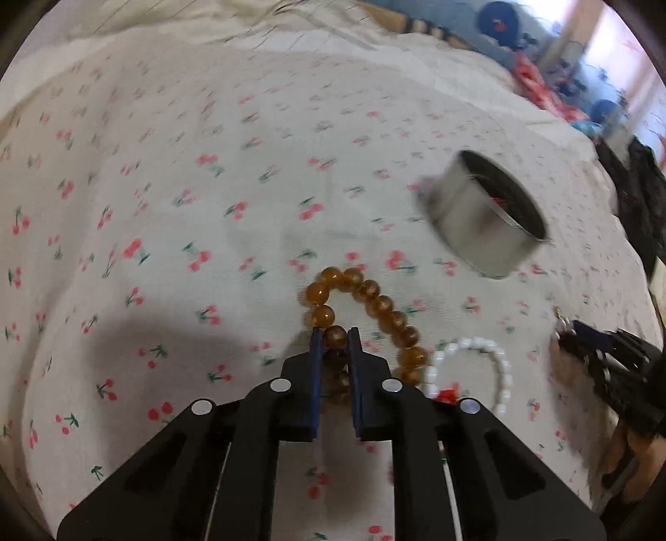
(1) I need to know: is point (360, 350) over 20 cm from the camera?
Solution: nope
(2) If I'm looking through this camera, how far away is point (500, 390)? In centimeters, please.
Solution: 11.9 cm
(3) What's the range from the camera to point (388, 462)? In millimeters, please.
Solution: 92 mm
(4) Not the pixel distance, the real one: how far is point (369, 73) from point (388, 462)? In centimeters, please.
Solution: 43.1 cm
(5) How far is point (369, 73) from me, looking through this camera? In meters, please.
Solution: 0.294 m
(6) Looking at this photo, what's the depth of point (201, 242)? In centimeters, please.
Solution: 12.0 cm
